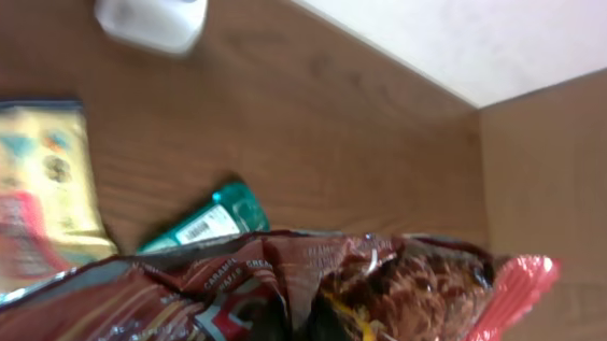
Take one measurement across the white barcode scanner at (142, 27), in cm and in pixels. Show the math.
Physical size ≈ 9.4 cm
Endpoints: (102, 27), (202, 27)
Size in pixels = 202 - 102 = 100 px
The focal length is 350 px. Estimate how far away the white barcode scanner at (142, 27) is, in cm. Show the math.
Depth = focal length * physical size / size in pixels = 350 * 9.4 / 100 = 32.9 cm
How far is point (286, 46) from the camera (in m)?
0.484
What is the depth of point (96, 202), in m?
0.318
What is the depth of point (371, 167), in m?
0.567
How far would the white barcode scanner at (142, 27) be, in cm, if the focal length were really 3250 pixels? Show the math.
Depth = focal length * physical size / size in pixels = 3250 * 9.4 / 100 = 305.5 cm
